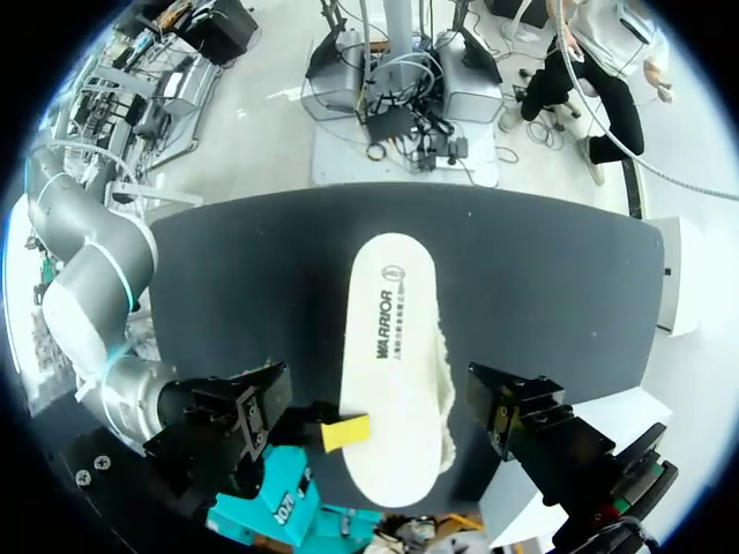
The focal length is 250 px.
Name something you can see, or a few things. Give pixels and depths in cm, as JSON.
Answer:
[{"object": "insole", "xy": [393, 335], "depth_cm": 17.9}]

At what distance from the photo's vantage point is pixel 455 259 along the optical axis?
12.05 inches

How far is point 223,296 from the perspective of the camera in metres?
0.360

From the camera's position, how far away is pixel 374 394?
0.566ft

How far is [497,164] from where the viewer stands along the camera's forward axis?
0.855 metres

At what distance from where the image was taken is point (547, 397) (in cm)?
6.1

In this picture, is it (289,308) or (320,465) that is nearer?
(289,308)

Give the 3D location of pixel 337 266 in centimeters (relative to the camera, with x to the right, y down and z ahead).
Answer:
(-5.3, -2.5, 32.7)

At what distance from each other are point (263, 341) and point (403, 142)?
920 mm

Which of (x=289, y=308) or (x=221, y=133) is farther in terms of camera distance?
(x=221, y=133)

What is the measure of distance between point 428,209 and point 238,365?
40.7 centimetres

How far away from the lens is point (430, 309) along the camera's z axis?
0.182 meters

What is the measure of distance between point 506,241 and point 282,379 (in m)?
0.309

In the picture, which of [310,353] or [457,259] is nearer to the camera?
[457,259]

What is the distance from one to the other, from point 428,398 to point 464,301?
17.1 cm

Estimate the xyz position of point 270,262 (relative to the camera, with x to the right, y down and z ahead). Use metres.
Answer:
(-0.158, -0.032, 0.340)

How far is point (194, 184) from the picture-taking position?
3.685ft

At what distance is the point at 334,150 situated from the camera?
93.9cm
